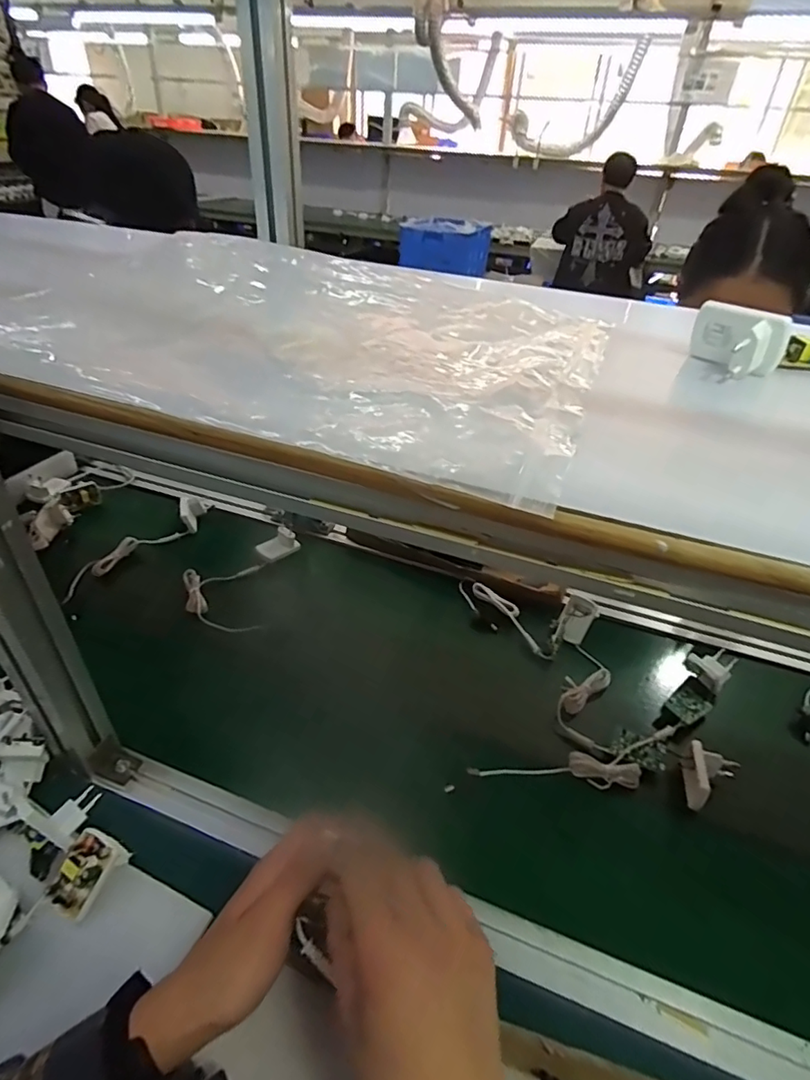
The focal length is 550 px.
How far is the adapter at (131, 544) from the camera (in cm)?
80.7
